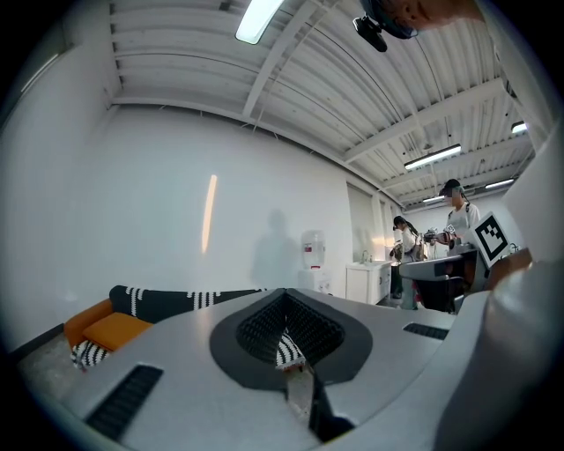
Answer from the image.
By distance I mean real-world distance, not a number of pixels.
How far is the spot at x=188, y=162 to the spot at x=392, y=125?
It comes to 2.79 m.

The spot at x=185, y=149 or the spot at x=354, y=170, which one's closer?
The spot at x=185, y=149, by the look of it.

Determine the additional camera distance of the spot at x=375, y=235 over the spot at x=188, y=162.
Roughly 1.99 m.

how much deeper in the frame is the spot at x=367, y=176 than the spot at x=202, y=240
Roughly 1.58 m.

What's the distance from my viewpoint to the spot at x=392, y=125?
1.39 m or so.

